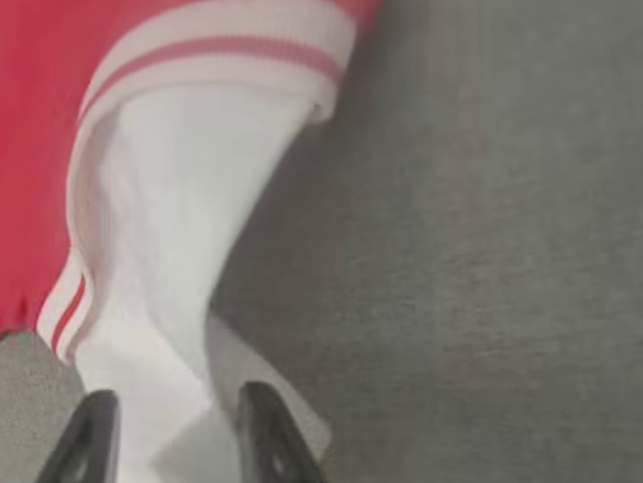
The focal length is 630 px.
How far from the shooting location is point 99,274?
0.428ft

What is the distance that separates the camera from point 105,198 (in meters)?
0.126

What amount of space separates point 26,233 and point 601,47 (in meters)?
0.168

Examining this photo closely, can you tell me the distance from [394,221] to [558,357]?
0.036 meters

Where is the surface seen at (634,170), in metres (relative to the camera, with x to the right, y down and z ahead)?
(0.043, -0.010, 0.102)

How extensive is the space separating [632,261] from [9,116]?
18.8cm

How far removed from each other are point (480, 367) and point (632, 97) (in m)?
0.047

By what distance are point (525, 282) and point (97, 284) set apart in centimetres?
8.3

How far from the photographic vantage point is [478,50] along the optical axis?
114 millimetres

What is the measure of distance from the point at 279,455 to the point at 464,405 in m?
0.049

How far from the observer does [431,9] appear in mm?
119

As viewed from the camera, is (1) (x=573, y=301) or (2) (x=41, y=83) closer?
(1) (x=573, y=301)

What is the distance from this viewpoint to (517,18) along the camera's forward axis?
110 millimetres

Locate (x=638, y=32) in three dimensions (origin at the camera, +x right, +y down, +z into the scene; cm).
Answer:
(4.3, -2.9, 10.1)

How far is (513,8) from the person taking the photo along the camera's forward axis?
0.111 metres

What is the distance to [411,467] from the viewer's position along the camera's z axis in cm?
12.6

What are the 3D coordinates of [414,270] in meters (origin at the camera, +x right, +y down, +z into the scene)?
(0.016, 0.006, 0.123)

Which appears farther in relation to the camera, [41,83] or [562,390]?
[41,83]

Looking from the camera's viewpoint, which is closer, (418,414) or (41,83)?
(418,414)

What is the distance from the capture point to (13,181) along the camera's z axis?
7.99 inches

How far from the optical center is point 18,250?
20.1 cm
